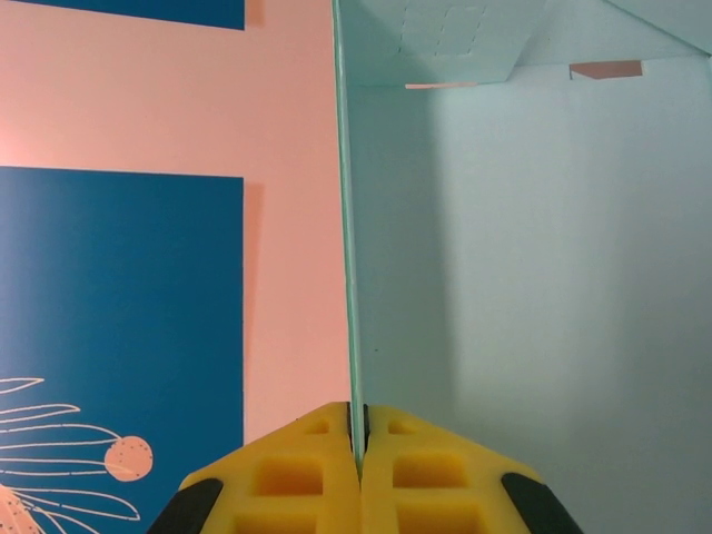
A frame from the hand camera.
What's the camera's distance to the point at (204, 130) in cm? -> 35.9 cm
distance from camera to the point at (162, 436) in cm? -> 35.3 cm
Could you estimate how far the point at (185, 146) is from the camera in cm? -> 35.6 cm
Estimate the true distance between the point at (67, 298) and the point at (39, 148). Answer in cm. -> 11.7 cm
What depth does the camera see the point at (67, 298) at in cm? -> 33.7 cm
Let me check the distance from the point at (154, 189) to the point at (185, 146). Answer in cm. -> 4.3 cm
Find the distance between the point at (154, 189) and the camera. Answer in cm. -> 35.1 cm
